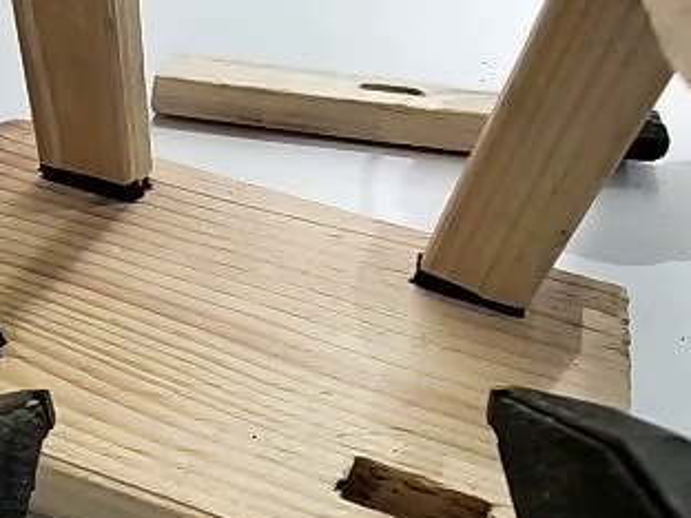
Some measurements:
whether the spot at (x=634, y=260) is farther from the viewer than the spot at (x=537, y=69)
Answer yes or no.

yes

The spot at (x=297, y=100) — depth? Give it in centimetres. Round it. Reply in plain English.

I'd estimate 32 cm.

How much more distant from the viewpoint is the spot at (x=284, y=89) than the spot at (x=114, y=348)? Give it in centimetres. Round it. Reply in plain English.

About 15 cm further away.

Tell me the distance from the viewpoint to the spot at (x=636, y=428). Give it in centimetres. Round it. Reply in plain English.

I'd say 8 cm.

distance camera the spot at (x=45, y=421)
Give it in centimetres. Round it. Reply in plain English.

9 cm, roughly.

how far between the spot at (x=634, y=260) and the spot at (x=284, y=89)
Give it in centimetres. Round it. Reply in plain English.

That's roughly 17 cm.

